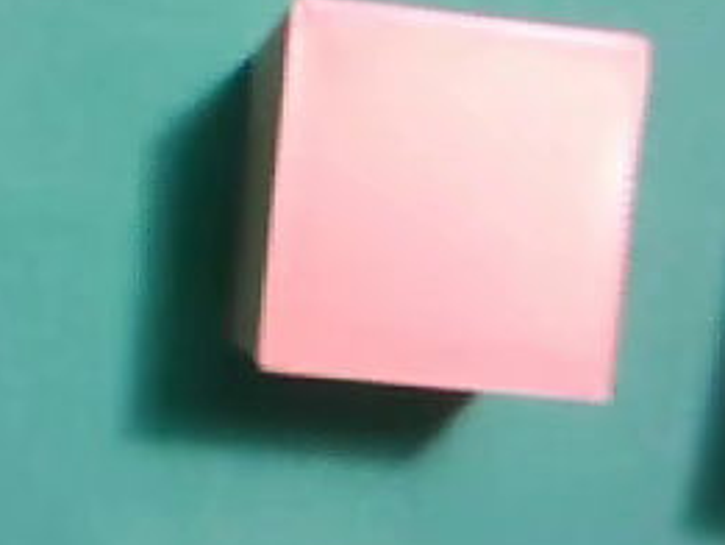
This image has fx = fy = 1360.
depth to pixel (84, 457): 13.8 centimetres
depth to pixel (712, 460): 15.0 centimetres
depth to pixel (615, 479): 14.8 centimetres
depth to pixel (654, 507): 14.9 centimetres
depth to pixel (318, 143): 11.0 centimetres
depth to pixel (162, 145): 13.9 centimetres
